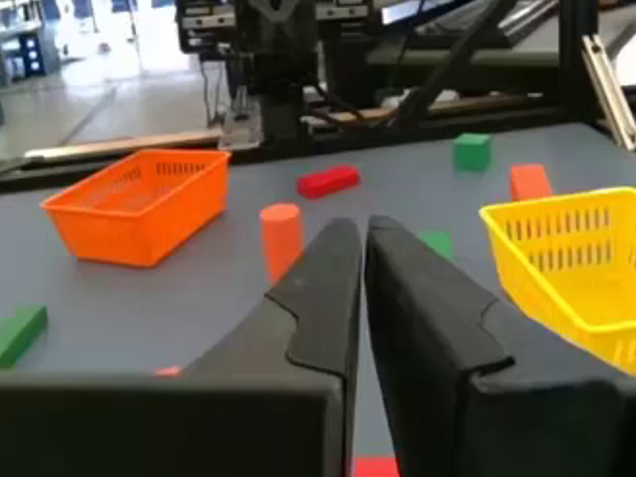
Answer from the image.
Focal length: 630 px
1. Lateral offset direction of the yellow tray at pixel (615,272) relative to the TCP: left or right? Answer in a sentence.
To reach the yellow tray at pixel (615,272), the hand has to go right.
2. Work out how the tool tip must move in its own frame to touch the green block at pixel (12,336). Answer in a sentence.
The fingertips will meet the green block at pixel (12,336) after a gripper-frame move of 209 mm left, 215 mm down and 263 mm forward.
3. I'm the arm. In my wrist camera, how far is the yellow tray at pixel (615,272) above or below where I'm pointing? Answer in a sentence.
In the eye-in-hand camera, the up/down gap between the gripper's aim and the yellow tray at pixel (615,272) is 175 mm down.
4. What's the approach distance from the fingertips to the yellow tray at pixel (615,272)? Answer in a sentence.
The gripper's remaining advance to be level with the yellow tray at pixel (615,272) is 282 mm.
